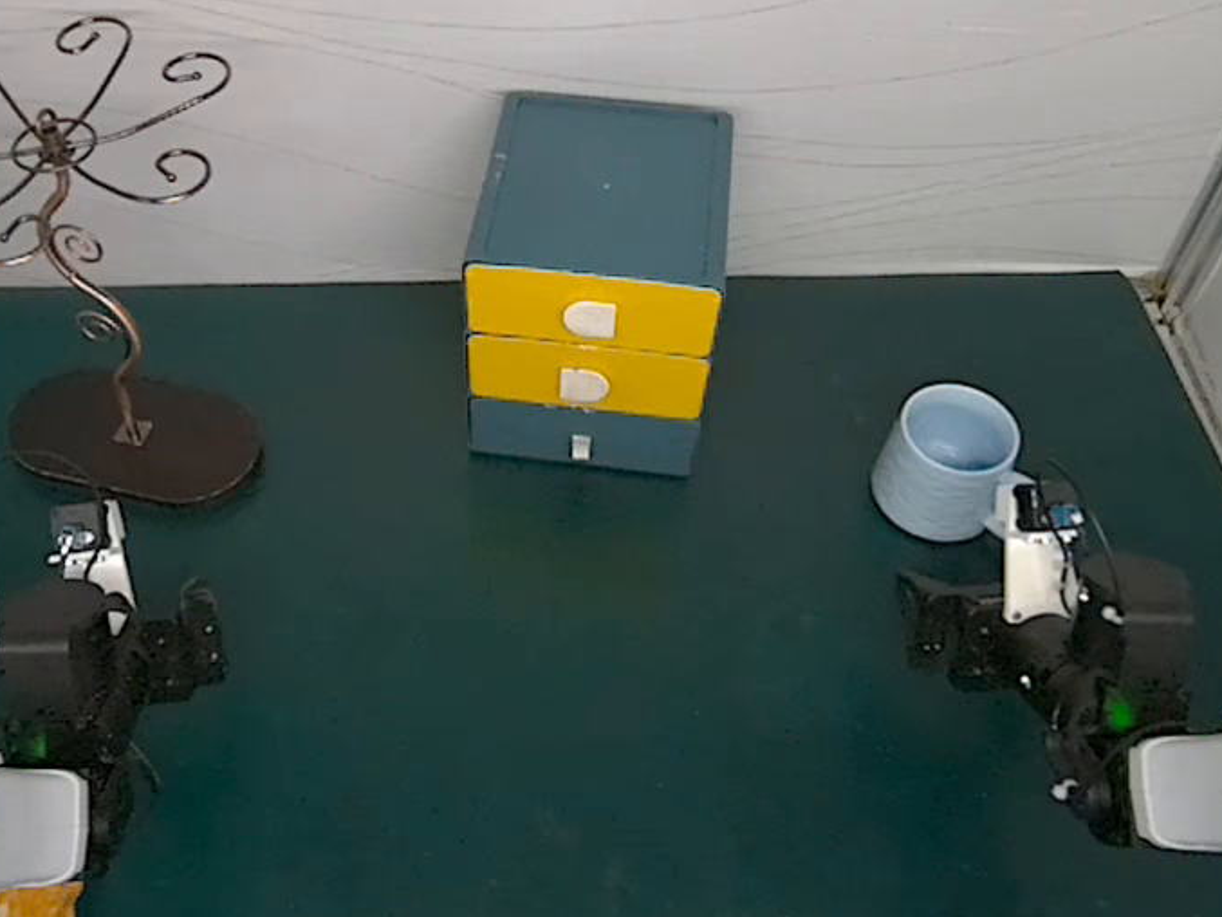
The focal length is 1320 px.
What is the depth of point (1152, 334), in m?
1.22
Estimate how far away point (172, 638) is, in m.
0.86
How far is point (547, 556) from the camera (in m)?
1.11
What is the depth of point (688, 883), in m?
0.89
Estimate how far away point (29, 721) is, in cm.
73.6
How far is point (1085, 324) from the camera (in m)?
1.24
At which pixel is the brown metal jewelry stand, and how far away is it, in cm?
(92, 430), 110.7 cm
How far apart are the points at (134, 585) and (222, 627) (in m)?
0.07
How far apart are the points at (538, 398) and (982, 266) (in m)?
0.49
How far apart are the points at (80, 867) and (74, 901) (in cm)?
20.2
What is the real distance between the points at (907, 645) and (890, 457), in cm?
19.9
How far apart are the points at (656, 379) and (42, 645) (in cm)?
48.8
